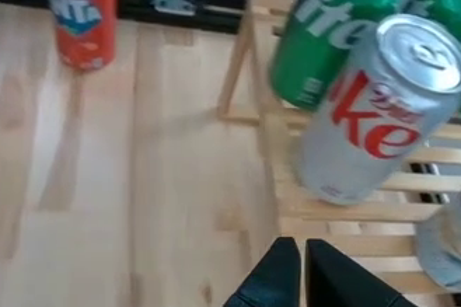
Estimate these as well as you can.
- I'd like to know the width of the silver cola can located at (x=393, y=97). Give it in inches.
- 2.2 inches wide.
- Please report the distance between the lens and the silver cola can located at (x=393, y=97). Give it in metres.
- The camera is 0.229 metres from the silver cola can located at (x=393, y=97).
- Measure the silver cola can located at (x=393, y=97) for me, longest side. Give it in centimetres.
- around 12.7 centimetres
